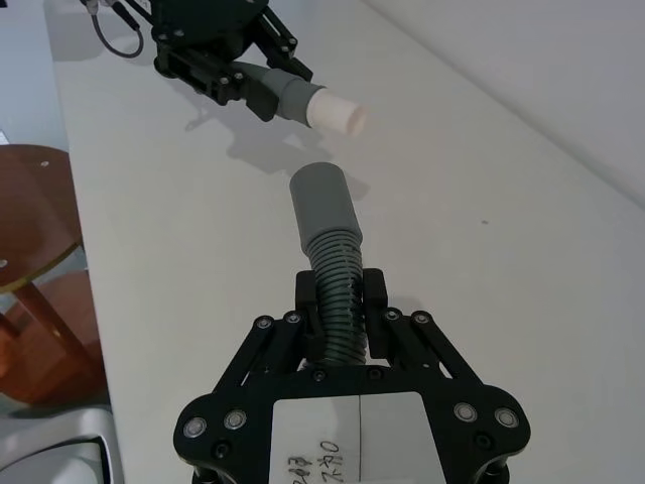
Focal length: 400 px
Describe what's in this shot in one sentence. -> Two black robot grippers work over a white table, the near one holding a grey corrugated tube with a smooth end and the far one holding a grey piece with a white tip, with reddish-brown round furniture off to the left.
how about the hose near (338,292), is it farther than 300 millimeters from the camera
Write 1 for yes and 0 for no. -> 0
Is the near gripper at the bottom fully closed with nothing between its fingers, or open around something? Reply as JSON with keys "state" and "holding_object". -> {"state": "open around an object", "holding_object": true}
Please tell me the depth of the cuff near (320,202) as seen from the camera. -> approximately 184 millimeters
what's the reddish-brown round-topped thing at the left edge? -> Looks like a wooden stool
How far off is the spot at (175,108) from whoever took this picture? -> approximately 464 millimeters
